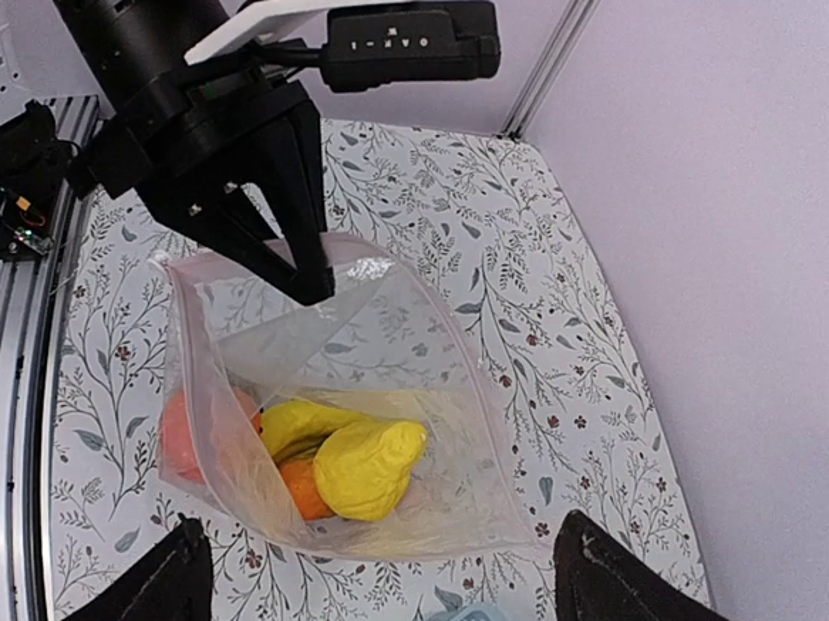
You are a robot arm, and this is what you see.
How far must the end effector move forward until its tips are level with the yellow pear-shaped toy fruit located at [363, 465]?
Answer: Roughly 163mm.
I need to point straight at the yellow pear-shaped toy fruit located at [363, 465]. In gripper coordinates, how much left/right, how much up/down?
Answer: 9mm to the left and 140mm down.
